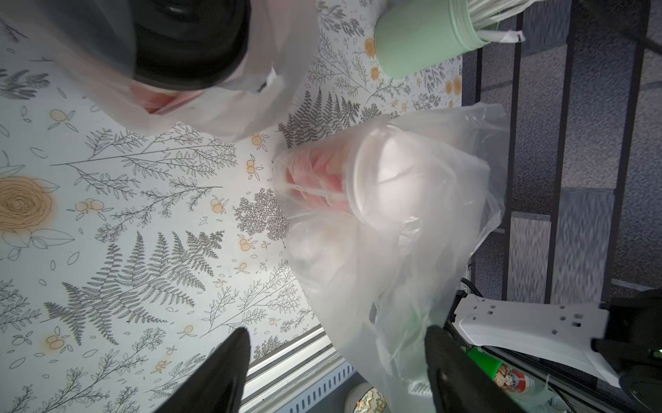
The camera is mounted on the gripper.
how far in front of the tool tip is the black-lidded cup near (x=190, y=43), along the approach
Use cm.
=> 6.4
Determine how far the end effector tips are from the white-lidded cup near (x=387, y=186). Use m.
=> 0.116
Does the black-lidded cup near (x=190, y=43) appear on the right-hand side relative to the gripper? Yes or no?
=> No.
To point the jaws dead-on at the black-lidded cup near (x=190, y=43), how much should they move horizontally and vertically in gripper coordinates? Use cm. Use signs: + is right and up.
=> -6.6, 10.2
